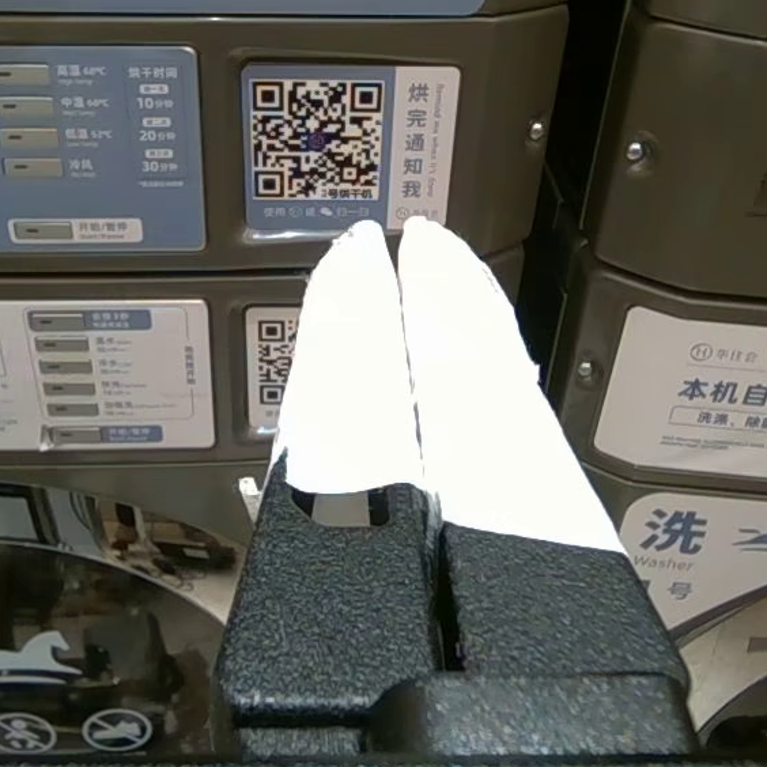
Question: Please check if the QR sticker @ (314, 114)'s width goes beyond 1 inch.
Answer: yes

